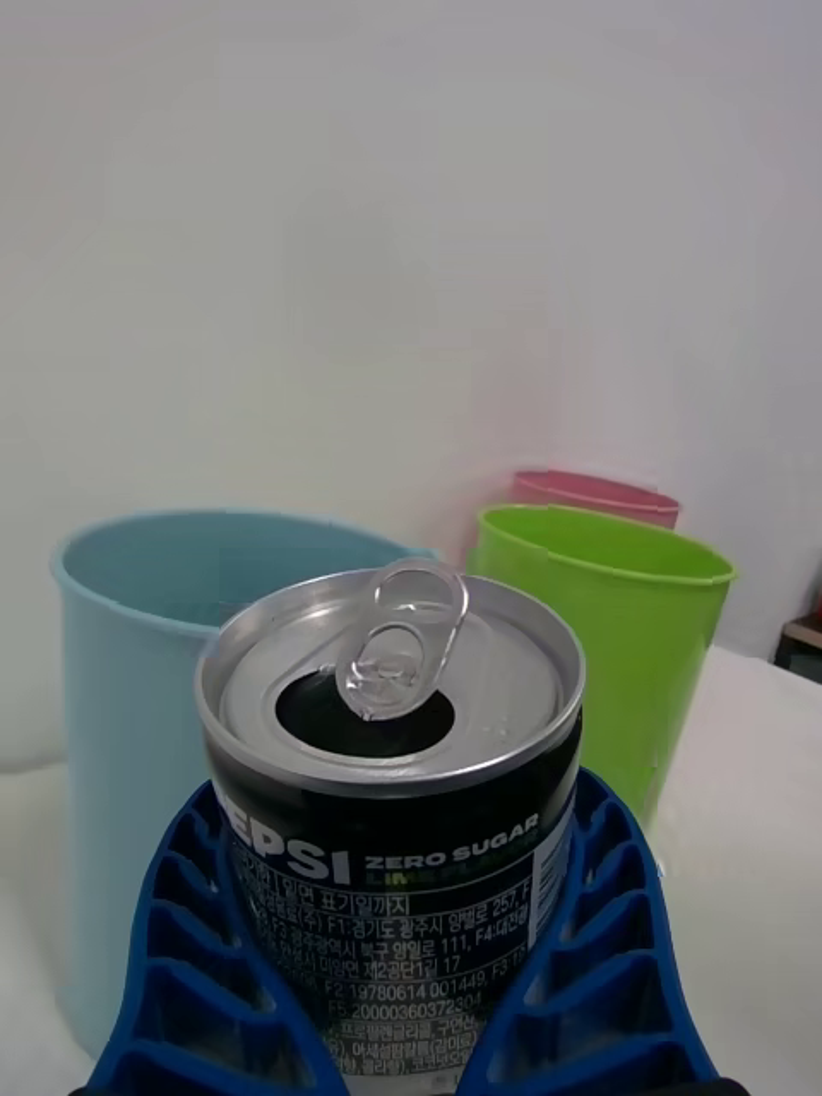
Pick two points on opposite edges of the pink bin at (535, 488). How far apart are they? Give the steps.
Real span: about 15.0 cm
Edge pixels: (514, 482), (678, 510)
Apparent span = sqrt((678 - 514)^2 + (510 - 482)^2) = 166 px
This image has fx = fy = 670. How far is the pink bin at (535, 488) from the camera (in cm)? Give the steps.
Distance from the camera = focal length * real span / apparent span = 670 * 15.0 / 166 = 60.5 cm
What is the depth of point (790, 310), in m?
0.976
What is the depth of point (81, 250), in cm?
40.1
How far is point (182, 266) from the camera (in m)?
0.440
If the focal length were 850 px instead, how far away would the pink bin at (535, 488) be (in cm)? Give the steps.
Distance from the camera = focal length * real span / apparent span = 850 * 15.0 / 166 = 76.8 cm
